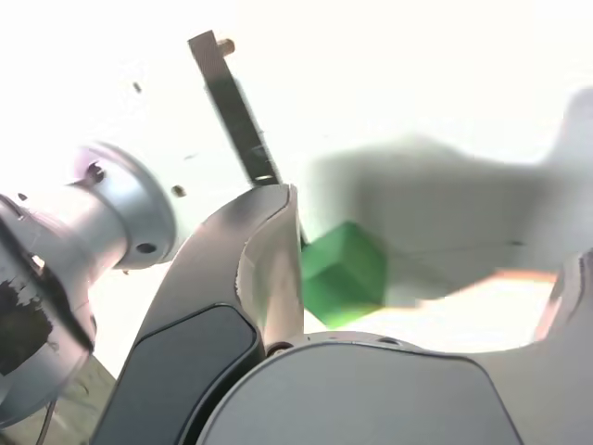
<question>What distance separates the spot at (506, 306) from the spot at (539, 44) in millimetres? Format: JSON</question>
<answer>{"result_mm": 150}</answer>
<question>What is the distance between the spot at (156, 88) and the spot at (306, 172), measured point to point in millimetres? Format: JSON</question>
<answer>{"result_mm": 97}</answer>
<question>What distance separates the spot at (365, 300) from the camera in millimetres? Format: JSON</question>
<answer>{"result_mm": 196}</answer>
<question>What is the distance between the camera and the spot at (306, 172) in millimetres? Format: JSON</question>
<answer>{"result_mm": 207}</answer>
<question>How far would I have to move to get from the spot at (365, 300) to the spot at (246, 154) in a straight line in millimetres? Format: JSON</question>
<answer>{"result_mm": 107}</answer>
